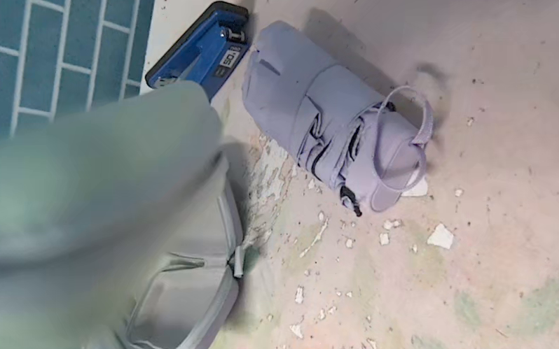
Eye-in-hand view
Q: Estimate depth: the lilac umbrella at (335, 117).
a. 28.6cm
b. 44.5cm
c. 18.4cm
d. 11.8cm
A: a
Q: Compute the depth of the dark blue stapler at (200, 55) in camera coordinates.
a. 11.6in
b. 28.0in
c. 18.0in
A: c
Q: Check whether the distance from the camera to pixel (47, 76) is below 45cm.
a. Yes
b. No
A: b
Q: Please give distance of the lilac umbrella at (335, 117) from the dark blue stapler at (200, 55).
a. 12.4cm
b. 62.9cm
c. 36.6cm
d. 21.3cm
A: d
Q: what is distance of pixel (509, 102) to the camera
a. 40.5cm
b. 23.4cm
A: b
